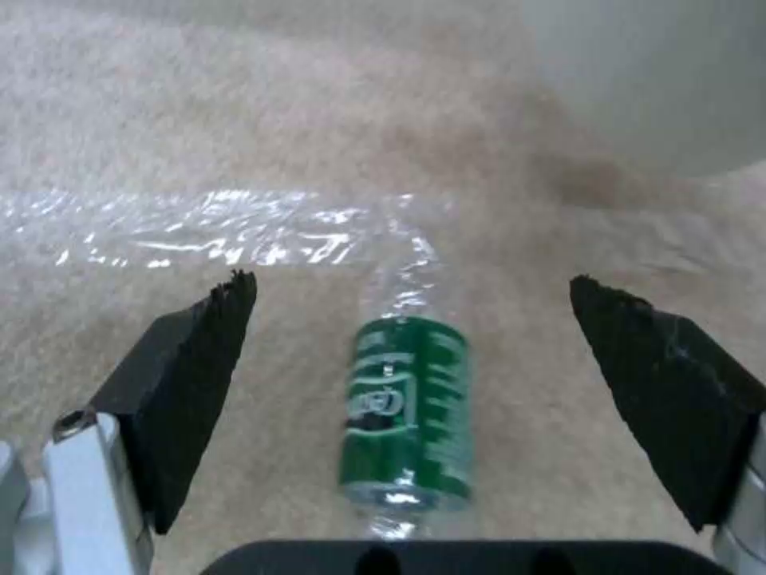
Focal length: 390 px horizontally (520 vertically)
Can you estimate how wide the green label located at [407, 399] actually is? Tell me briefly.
Roughly 5.4 centimetres.
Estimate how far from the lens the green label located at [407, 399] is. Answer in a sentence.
I'd estimate 16.1 centimetres.
